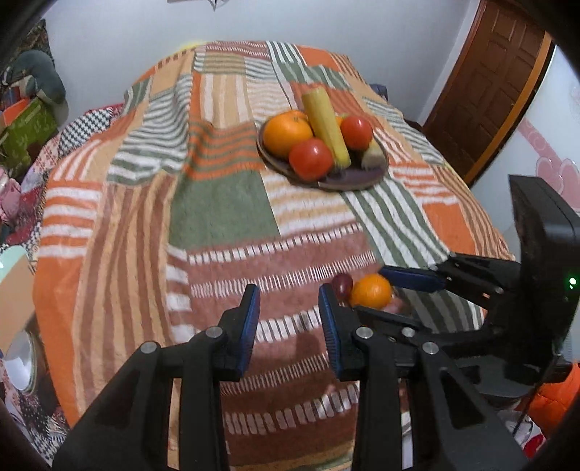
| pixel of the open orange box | no open orange box in view |
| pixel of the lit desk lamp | not in the image |
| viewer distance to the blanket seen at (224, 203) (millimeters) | 227 |
